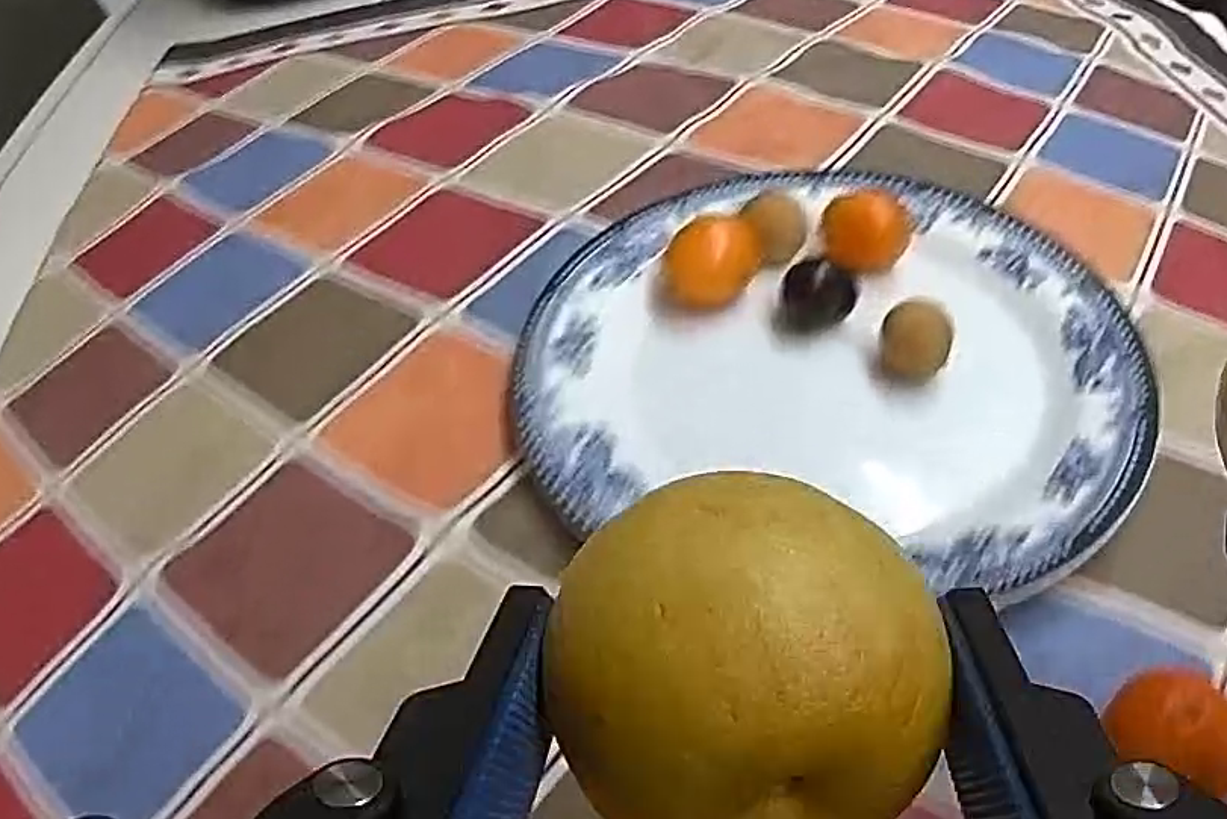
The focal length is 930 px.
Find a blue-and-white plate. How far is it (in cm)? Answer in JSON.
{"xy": [1002, 468], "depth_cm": 28.4}
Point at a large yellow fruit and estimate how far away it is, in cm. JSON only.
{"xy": [742, 645], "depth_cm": 8.7}
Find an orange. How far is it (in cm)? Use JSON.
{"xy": [1171, 721], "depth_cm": 19.1}
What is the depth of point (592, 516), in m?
0.26
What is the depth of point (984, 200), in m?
0.40
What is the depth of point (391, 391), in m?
0.31
